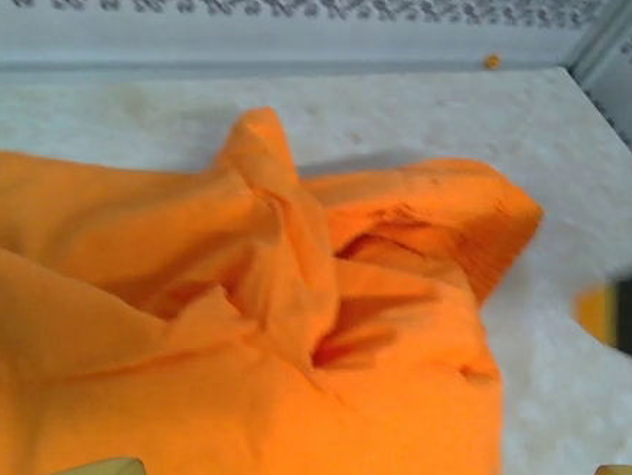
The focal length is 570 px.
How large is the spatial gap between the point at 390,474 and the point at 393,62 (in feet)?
1.599

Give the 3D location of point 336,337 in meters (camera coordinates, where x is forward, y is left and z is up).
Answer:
(0.279, -0.011, -0.049)

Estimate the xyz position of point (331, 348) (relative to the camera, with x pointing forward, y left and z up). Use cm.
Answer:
(27.3, -0.8, -5.4)

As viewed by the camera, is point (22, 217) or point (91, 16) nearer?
point (22, 217)

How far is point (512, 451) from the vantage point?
1.249 feet

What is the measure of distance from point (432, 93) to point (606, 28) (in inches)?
12.01

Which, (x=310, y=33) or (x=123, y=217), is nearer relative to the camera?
(x=123, y=217)

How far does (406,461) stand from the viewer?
266 mm

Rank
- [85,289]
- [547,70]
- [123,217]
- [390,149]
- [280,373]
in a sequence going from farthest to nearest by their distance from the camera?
[547,70] > [390,149] > [123,217] > [85,289] > [280,373]

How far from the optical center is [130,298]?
0.327 meters

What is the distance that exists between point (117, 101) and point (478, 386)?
0.351 meters

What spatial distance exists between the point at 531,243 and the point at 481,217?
0.491 ft

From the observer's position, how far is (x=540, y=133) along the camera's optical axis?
627 millimetres

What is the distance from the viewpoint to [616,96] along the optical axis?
74.7 centimetres

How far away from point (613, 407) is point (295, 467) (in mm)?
307

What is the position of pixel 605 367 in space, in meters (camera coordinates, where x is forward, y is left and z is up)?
(0.452, -0.244, -0.109)

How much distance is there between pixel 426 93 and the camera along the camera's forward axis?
0.603 meters

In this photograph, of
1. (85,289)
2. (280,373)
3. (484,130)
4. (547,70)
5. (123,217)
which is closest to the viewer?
(280,373)

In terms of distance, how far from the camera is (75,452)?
0.858 ft

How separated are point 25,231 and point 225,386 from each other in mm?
182

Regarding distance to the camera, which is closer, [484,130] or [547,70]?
[484,130]

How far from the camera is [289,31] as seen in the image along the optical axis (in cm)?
55.8

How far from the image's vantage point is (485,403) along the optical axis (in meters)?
0.288
